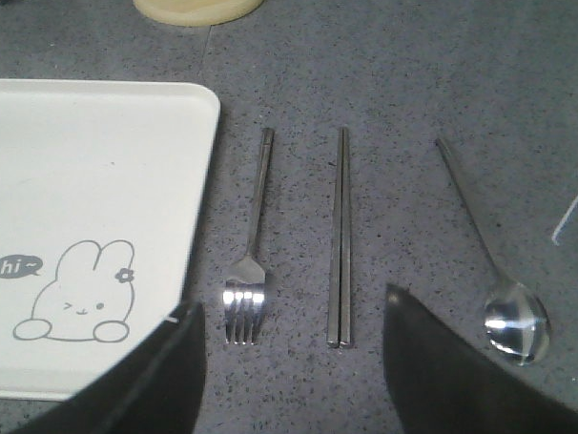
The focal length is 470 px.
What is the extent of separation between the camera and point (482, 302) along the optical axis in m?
0.287

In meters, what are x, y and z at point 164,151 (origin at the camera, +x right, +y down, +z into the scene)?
(-0.099, -0.052, 0.371)

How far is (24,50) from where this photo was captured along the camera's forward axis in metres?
0.466

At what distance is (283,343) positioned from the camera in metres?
0.274

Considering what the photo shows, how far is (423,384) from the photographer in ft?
0.296

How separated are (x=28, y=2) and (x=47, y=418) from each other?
59.0 cm

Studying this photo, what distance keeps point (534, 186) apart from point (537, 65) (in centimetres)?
15.8

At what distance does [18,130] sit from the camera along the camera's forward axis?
0.389 meters

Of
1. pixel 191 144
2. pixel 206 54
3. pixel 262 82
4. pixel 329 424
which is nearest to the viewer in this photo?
pixel 329 424

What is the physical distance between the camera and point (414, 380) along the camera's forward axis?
0.312 feet

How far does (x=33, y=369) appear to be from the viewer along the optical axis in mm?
266

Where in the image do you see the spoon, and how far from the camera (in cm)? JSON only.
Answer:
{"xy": [495, 272], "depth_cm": 30.0}

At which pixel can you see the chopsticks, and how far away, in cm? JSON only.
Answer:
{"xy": [342, 236], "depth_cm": 31.7}

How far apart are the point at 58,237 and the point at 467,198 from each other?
285 millimetres

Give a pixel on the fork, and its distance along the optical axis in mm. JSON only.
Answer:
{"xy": [251, 264], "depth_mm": 298}

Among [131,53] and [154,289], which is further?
[131,53]

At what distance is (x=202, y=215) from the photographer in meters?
0.333

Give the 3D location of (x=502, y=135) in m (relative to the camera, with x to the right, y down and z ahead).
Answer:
(0.171, -0.065, 0.378)

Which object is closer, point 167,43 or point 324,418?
point 324,418

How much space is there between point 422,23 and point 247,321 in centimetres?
37.1
